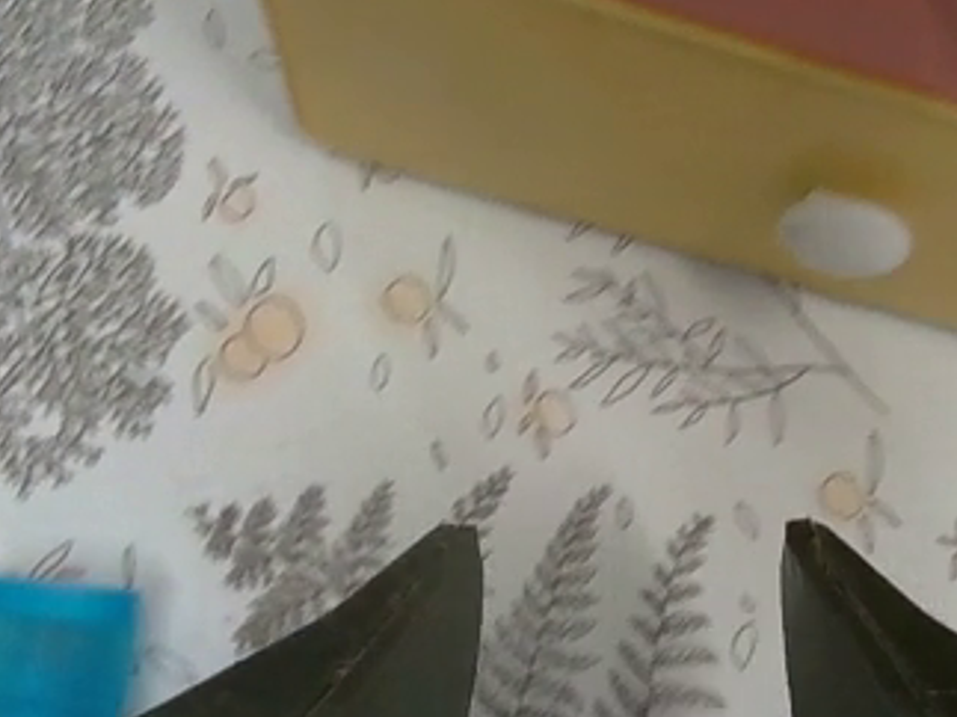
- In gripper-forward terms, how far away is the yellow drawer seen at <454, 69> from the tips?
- Around 0.067m.
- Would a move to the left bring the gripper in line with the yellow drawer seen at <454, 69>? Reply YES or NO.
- YES.
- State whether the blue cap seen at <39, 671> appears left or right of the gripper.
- Left.
